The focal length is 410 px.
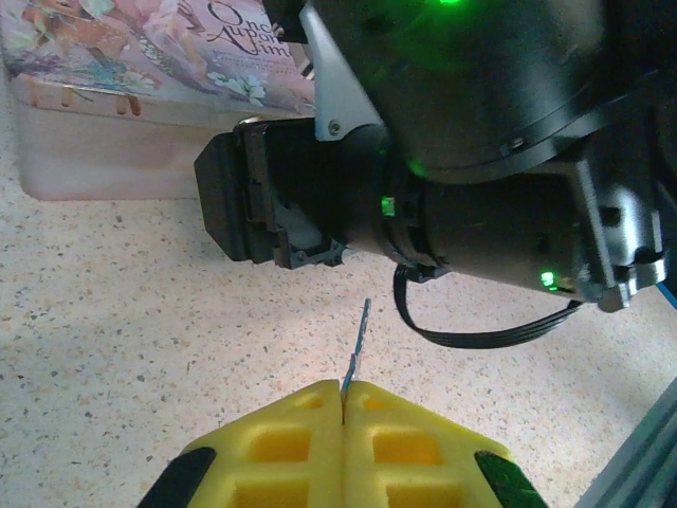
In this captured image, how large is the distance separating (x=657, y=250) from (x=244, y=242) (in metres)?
0.157

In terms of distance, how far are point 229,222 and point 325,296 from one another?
0.430 ft

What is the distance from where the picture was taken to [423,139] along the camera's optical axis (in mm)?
91

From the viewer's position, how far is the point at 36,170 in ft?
0.750

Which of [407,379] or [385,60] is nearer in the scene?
[385,60]

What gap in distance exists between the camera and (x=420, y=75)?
7.9cm

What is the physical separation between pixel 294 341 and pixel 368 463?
8.52 inches

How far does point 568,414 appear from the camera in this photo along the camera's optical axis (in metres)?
0.363

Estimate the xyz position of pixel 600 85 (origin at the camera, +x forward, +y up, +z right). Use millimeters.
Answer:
(83, 34, 53)

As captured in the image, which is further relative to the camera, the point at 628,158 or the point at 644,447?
the point at 644,447

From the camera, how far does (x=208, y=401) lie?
225 mm

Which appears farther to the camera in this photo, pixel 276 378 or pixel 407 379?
pixel 407 379

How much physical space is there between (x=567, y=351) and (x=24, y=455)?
1.447 ft

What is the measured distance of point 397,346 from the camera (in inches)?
12.30

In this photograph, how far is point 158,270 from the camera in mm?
254

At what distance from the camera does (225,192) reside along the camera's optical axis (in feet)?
0.609

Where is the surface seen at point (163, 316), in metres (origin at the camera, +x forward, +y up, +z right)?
(0.240, -0.037, -0.102)
